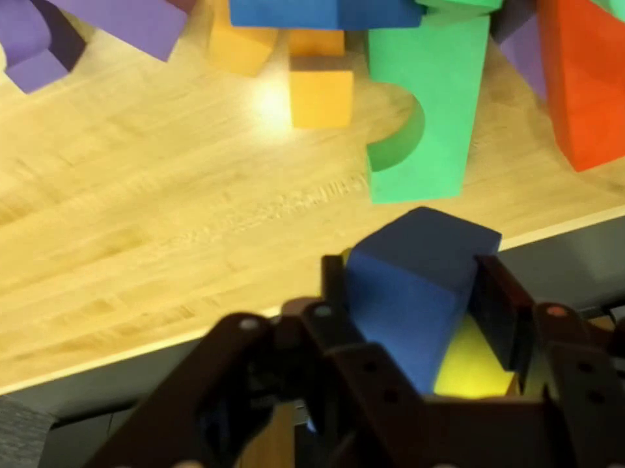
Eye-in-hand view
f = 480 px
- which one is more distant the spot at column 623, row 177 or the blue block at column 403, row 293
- The spot at column 623, row 177
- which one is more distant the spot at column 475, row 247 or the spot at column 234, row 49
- The spot at column 234, row 49
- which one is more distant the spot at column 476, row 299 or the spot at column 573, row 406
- The spot at column 476, row 299
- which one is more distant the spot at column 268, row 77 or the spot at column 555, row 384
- The spot at column 268, row 77
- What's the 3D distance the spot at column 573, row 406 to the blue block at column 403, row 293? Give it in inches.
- About 2.8 inches
